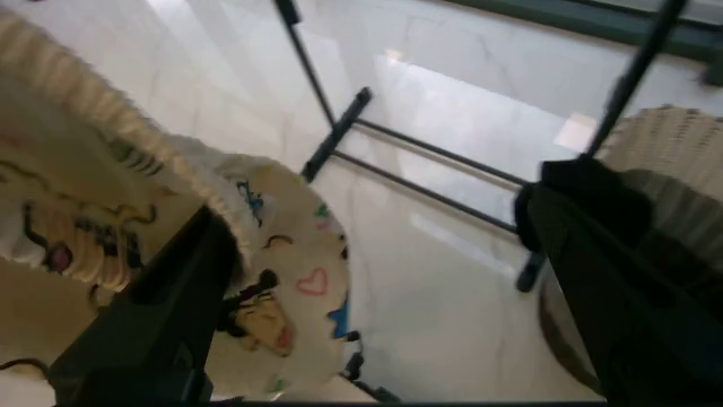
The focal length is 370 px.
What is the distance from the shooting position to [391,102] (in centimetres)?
126.0

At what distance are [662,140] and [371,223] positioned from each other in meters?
0.70

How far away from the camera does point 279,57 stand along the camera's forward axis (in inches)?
57.70

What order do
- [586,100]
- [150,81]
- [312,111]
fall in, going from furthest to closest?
[150,81]
[312,111]
[586,100]

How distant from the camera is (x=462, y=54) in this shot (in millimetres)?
1273

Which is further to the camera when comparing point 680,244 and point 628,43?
point 628,43

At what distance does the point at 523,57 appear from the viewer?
1211 millimetres

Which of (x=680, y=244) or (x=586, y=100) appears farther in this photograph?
(x=586, y=100)

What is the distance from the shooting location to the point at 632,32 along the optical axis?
3.620 ft

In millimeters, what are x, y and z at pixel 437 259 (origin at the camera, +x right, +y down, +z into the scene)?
(212, 152, 1000)

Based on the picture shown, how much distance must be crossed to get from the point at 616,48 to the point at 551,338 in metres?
0.95

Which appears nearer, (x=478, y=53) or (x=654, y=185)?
(x=654, y=185)

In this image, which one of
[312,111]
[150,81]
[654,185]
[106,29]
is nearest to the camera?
[654,185]

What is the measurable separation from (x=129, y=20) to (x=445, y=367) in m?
2.12

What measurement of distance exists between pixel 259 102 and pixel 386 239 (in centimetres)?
74.8

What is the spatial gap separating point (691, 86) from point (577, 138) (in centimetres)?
35.7

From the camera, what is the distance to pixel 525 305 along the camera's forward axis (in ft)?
2.97

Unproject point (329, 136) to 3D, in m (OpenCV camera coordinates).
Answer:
(-0.101, -0.222, 1.198)

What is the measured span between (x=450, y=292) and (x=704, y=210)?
53.9 centimetres

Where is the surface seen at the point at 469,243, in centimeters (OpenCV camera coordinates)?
(29.8, 10.9, 99.8)

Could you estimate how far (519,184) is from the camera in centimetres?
103.1

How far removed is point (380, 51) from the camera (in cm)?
136.8

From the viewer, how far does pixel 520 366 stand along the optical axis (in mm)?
853
